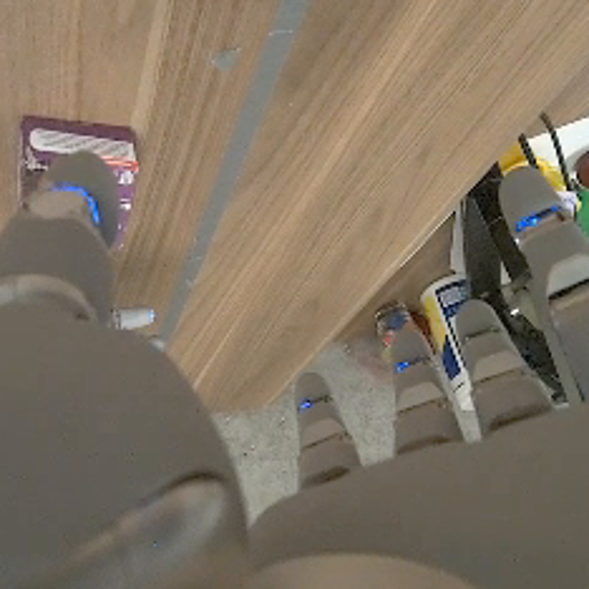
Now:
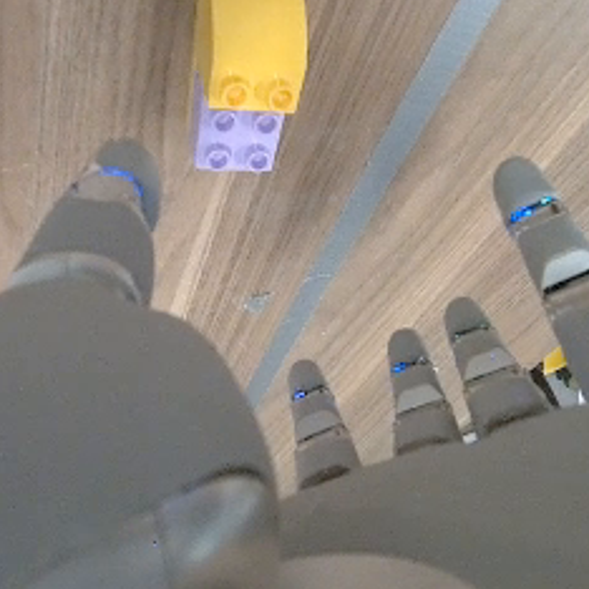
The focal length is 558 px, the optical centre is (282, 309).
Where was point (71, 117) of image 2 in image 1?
out of view
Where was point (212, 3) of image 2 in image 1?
out of view
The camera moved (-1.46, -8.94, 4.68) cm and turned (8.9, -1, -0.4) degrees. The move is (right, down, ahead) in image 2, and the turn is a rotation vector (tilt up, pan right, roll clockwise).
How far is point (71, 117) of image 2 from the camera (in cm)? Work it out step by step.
Match in image 1: out of view, so can't triangulate
Depth by eye ≈ 22.3 cm
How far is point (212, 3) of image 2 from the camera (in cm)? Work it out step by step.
Match in image 1: out of view, so can't triangulate
Depth by eye ≈ 17.5 cm
